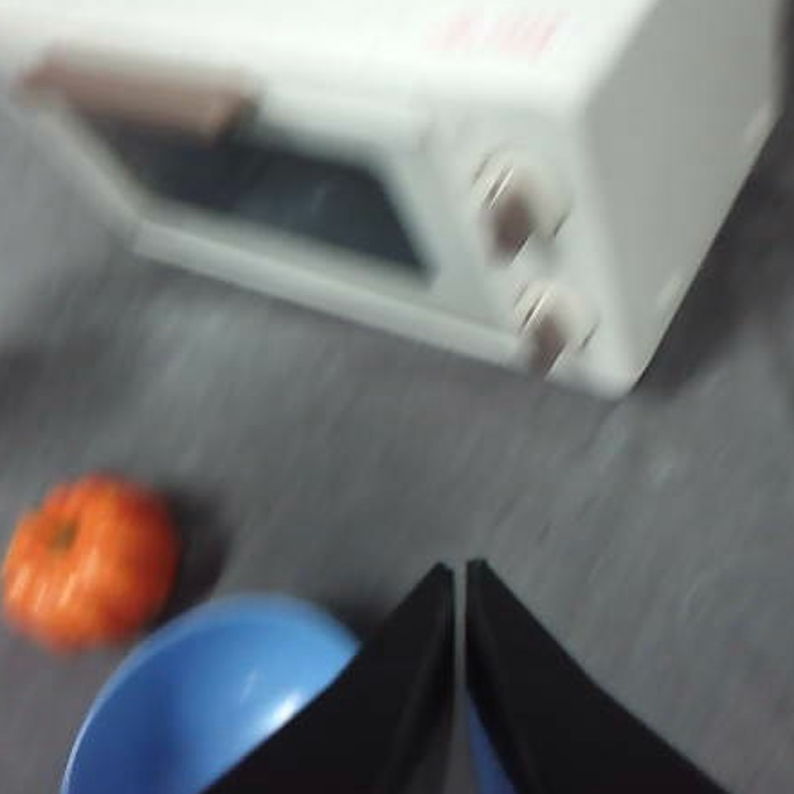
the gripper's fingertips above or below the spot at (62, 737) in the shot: above
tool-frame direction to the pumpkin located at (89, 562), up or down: down
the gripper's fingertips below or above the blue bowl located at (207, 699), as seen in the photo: above
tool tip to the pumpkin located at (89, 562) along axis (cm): 22.7
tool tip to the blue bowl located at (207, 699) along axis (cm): 19.0
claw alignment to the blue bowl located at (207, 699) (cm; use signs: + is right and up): [-11.3, -19.1]
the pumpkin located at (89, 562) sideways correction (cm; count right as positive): -17.4
